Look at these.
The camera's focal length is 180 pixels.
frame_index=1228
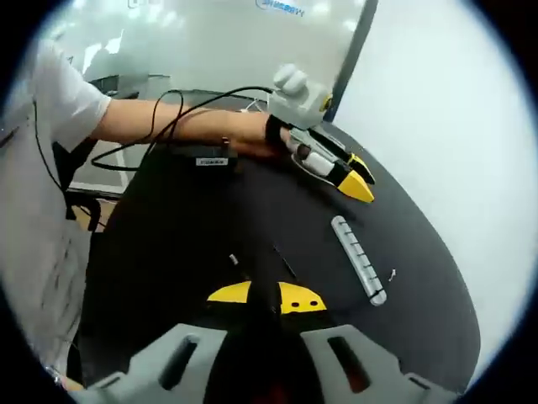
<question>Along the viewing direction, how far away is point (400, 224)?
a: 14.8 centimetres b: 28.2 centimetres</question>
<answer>b: 28.2 centimetres</answer>
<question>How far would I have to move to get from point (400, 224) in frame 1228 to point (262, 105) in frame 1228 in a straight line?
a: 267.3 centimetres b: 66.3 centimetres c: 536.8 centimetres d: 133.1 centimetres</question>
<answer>b: 66.3 centimetres</answer>
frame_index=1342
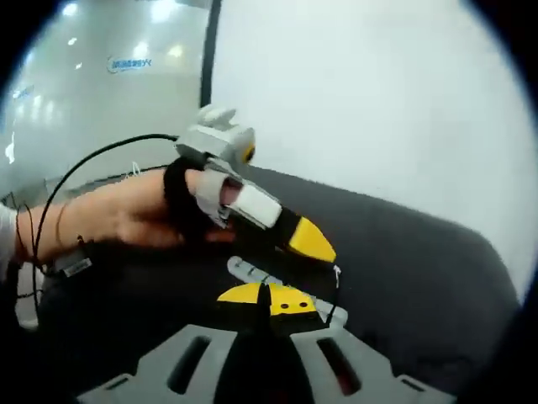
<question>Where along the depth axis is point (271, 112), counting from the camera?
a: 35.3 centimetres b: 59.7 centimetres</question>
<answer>b: 59.7 centimetres</answer>
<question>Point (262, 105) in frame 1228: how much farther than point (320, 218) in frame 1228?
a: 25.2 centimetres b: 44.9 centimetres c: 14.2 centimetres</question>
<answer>b: 44.9 centimetres</answer>
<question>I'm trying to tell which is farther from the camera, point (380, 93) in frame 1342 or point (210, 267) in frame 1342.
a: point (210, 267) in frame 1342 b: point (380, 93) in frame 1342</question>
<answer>b: point (380, 93) in frame 1342</answer>
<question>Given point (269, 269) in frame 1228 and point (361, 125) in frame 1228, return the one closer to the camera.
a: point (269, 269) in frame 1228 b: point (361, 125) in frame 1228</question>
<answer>a: point (269, 269) in frame 1228</answer>
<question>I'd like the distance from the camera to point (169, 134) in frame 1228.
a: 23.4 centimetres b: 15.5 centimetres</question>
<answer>a: 23.4 centimetres</answer>
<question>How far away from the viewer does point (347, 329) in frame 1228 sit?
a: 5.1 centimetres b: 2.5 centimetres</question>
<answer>a: 5.1 centimetres</answer>
